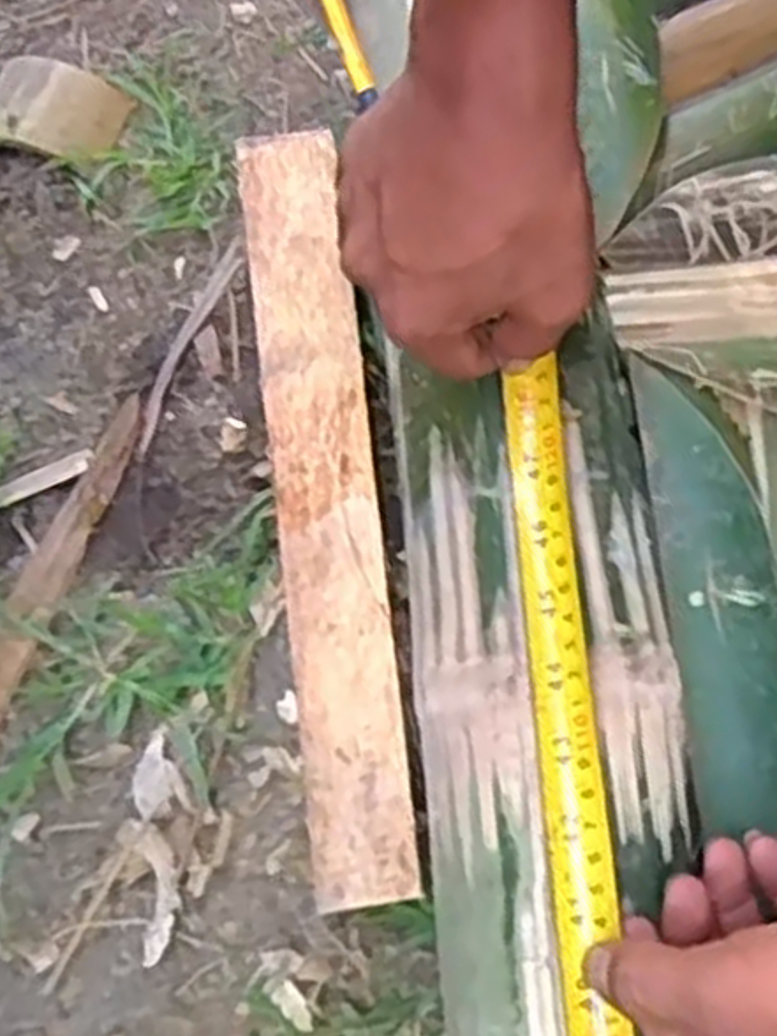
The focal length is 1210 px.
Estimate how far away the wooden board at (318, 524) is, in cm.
52.0
